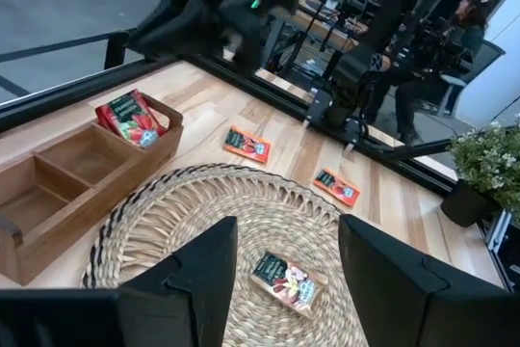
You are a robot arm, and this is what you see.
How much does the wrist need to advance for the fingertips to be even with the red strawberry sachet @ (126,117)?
27.7 cm
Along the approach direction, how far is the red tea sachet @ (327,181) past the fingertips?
40.4 cm
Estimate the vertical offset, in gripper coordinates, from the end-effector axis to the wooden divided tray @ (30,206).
7.1 cm down
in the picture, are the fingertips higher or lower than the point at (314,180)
lower
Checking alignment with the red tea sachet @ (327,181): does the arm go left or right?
right
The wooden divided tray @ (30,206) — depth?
29.2 cm
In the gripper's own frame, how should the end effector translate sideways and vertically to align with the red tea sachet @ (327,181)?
10.1 cm right / 13.5 cm down
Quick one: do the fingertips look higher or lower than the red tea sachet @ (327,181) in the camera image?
lower
